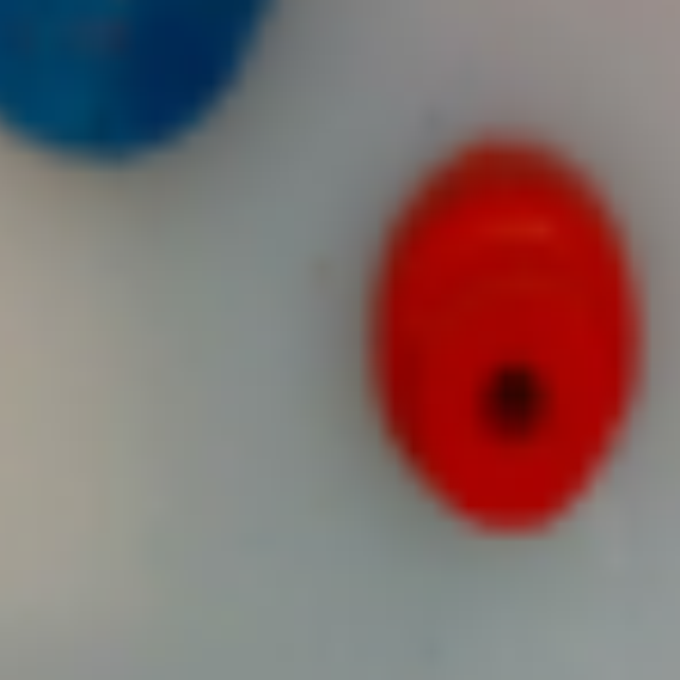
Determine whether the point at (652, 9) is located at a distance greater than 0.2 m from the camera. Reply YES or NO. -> YES
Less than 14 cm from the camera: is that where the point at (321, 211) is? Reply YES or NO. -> NO
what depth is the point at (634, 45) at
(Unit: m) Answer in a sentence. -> Seen from the camera, the point at (634, 45) lies at a depth of 0.272 m.
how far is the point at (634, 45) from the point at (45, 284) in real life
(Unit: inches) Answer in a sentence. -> The direct distance between the point at (45, 284) and the point at (634, 45) works out to 5.3 in.
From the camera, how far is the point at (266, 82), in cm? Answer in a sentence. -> Looking through the camera, the point at (266, 82) is about 28.3 cm away.
